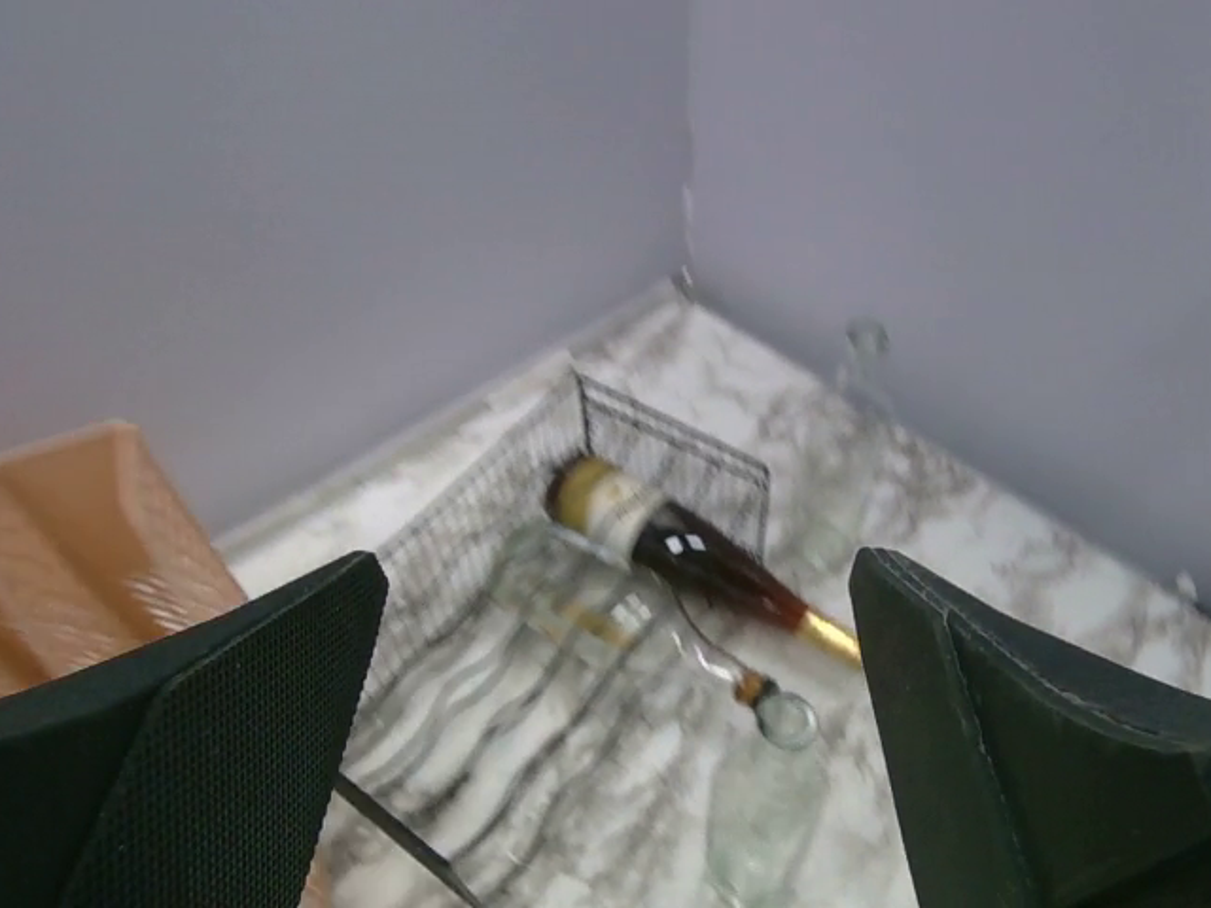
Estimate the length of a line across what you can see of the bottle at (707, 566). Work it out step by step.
True size ~ 5.7 cm
Edges: (693, 593), (725, 535)
Size in the image = sqrt((725 - 693)**2 + (593 - 535)**2) = 66 px
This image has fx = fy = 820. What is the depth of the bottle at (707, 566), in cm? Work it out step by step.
Distance = focal length * true size / size in the image = 820 * 5.7 / 66 = 70.8 cm
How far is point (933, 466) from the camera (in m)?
0.855
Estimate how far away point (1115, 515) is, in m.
0.802
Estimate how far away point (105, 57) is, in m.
0.528
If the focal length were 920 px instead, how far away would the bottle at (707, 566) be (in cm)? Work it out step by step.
Distance = focal length * true size / size in the image = 920 * 5.7 / 66 = 79.5 cm
